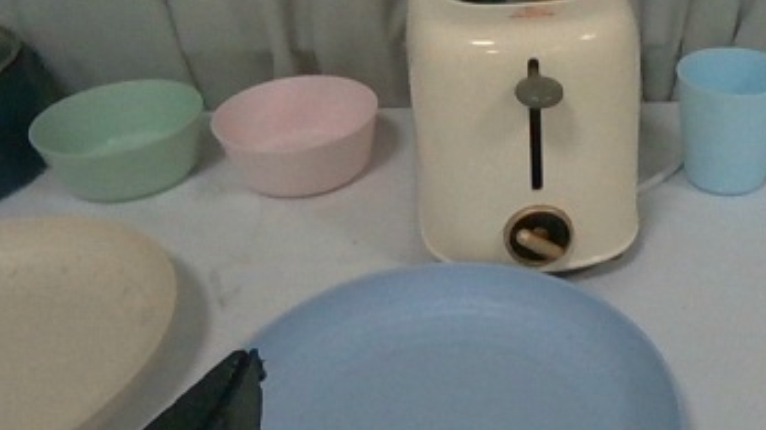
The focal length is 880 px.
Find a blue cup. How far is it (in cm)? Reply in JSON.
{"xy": [736, 124], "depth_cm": 57.3}
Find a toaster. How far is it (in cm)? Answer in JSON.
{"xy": [524, 87], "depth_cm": 44.5}
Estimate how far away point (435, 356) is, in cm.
46.9
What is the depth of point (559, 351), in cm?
46.5
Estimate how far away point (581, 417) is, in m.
0.43
